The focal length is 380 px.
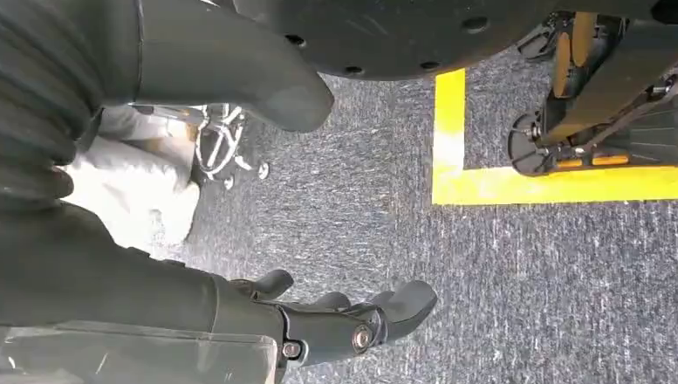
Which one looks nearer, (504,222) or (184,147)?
(504,222)

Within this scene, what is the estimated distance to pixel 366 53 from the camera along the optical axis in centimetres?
13.3

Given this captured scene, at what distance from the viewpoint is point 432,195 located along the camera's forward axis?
0.514 m

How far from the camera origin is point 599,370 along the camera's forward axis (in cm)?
37.7

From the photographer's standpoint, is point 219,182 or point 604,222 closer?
point 604,222

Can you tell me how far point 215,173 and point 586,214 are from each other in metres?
0.674

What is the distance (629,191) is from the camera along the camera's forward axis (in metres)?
0.380

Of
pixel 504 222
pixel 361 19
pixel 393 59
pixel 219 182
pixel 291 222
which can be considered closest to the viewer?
pixel 361 19

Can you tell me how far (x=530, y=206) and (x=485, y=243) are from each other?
0.068 meters

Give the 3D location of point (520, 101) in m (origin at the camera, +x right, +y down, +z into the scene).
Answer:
(0.218, -0.109, 0.457)

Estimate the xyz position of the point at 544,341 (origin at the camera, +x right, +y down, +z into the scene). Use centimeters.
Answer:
(22.4, 16.4, 41.1)

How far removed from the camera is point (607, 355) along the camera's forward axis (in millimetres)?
374

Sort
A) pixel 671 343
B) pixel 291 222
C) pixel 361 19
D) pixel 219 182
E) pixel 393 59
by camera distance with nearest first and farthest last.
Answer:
pixel 361 19
pixel 393 59
pixel 671 343
pixel 291 222
pixel 219 182

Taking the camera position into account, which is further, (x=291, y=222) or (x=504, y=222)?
(x=291, y=222)

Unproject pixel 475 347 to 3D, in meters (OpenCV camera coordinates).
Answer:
(0.165, 0.189, 0.456)

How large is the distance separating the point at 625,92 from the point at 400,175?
318 mm

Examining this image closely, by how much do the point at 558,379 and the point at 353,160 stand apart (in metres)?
0.382

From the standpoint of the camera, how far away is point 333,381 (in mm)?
578

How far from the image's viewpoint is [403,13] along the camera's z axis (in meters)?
0.108

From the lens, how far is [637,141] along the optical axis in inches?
14.58

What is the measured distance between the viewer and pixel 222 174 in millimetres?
795

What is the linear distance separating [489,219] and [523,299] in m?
0.099

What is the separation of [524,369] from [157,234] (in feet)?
2.510
